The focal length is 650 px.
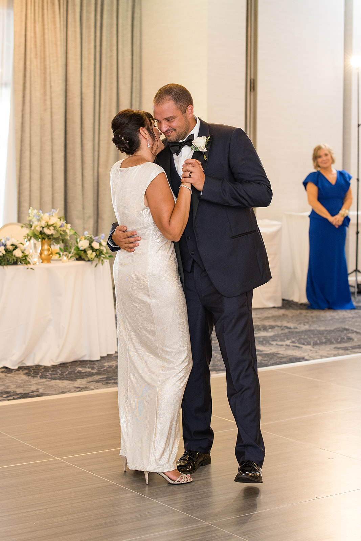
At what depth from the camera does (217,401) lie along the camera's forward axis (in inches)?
153

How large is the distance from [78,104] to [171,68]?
129cm

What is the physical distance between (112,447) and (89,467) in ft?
0.91

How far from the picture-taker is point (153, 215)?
2557 mm

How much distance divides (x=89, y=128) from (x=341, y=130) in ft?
11.3

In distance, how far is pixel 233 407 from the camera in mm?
2645

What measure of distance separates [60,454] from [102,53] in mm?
6843

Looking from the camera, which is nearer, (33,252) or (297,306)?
(33,252)

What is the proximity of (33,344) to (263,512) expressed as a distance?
9.62 feet

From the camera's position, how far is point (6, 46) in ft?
26.5

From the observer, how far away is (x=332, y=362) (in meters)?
4.93

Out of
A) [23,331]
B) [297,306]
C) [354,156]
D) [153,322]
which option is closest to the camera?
[153,322]

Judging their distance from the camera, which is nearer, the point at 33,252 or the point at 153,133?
the point at 153,133

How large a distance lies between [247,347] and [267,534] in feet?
2.40

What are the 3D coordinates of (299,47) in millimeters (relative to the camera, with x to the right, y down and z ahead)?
(1544, -2898, 8516)

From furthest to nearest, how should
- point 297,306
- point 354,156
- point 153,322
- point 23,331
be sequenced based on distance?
point 354,156
point 297,306
point 23,331
point 153,322

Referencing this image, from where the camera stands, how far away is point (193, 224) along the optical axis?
268 cm

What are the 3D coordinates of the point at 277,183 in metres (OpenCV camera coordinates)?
(1.26, -1.12, 8.46)

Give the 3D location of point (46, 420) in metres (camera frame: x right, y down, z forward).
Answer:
(-0.71, 0.80, 3.49)

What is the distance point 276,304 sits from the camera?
7.77 meters

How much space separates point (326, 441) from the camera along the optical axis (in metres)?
3.16

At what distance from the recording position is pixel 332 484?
2643mm

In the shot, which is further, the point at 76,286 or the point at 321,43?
the point at 321,43
